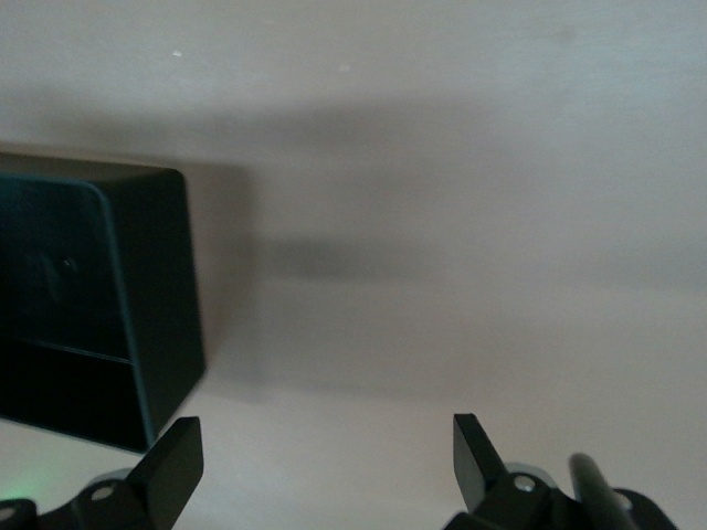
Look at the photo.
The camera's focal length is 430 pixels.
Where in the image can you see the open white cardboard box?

I don't see the open white cardboard box anywhere in the frame.

Can you tell how far the spot at column 362, row 194 is from the camera? Reply in plain English.

I'd estimate 34.1 cm.

Give a pixel on the black box, and its distance along the optical axis in cm.

column 101, row 320, 42.8 cm

What's the camera's distance to the spot at column 358, row 417? Reply in plain English.

Close to 42.7 cm.

